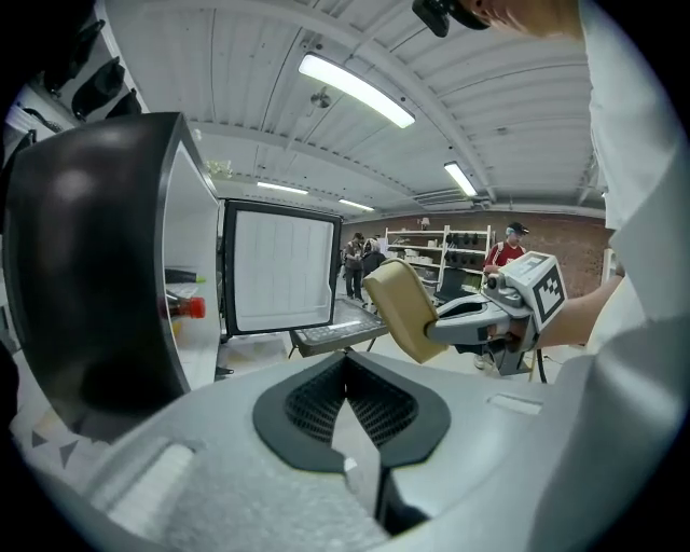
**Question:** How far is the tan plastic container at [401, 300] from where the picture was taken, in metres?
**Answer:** 0.201m

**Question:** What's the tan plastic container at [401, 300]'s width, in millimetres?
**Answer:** 64mm

